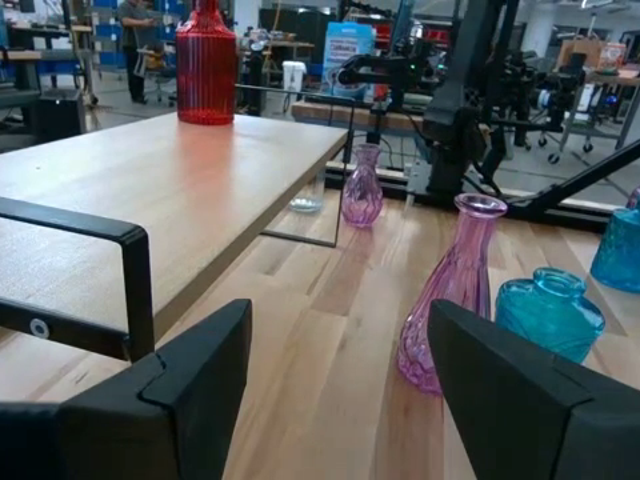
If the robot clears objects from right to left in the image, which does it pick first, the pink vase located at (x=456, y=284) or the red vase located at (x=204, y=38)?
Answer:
The pink vase
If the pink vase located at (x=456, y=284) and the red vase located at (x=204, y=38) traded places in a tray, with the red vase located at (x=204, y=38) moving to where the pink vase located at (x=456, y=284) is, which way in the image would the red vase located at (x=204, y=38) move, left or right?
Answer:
Right
